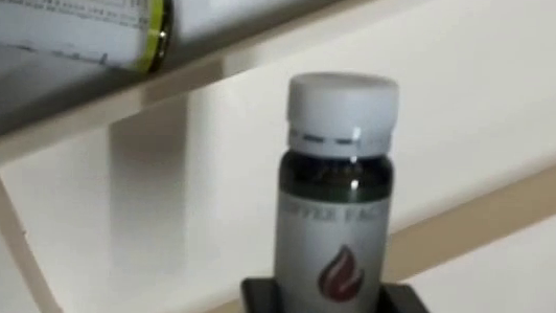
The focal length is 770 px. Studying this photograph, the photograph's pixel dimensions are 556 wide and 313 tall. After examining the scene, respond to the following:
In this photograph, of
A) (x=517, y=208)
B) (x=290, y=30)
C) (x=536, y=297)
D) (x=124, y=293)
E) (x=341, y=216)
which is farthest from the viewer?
(x=536, y=297)

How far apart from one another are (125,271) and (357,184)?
4.89 inches

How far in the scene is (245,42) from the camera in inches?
9.22

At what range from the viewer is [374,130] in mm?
152

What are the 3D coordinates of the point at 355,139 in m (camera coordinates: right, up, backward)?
(0.015, 0.003, -0.150)

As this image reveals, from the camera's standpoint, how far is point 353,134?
0.150 metres

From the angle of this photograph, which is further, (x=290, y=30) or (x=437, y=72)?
(x=437, y=72)

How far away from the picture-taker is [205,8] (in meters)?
0.242

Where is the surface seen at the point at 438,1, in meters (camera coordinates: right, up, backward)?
(0.050, 0.048, -0.259)

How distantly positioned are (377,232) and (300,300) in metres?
0.021

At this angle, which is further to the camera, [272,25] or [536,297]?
[536,297]

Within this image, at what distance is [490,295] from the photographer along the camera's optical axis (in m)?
0.294

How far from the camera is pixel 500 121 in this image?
278 mm

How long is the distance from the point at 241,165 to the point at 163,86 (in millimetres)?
46

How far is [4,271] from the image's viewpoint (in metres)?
0.214

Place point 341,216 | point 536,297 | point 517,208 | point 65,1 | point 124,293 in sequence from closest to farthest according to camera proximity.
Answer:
1. point 341,216
2. point 65,1
3. point 124,293
4. point 517,208
5. point 536,297

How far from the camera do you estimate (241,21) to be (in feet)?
0.810

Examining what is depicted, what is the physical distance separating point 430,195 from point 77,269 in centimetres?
12.5

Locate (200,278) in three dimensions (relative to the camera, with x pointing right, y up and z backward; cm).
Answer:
(-2.7, -4.2, -26.1)

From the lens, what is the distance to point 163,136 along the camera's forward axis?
0.243m

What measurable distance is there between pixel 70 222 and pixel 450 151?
0.433ft

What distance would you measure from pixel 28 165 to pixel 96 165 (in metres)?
0.021

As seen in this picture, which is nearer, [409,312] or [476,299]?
[409,312]
